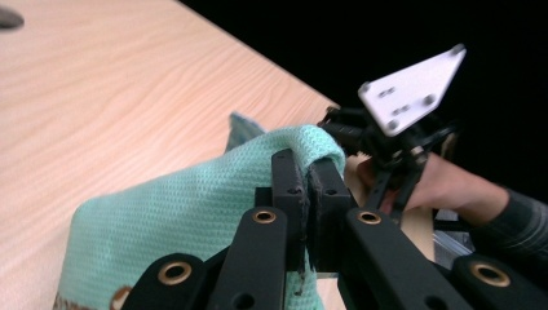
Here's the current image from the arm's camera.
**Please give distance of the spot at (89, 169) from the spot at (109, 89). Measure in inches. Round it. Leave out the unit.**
4

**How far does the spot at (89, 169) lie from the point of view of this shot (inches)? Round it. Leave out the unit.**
8

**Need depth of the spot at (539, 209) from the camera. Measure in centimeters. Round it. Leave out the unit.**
31

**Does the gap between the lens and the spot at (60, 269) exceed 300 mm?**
no

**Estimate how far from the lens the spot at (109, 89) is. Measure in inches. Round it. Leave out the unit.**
11

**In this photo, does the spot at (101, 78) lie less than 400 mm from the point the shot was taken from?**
yes

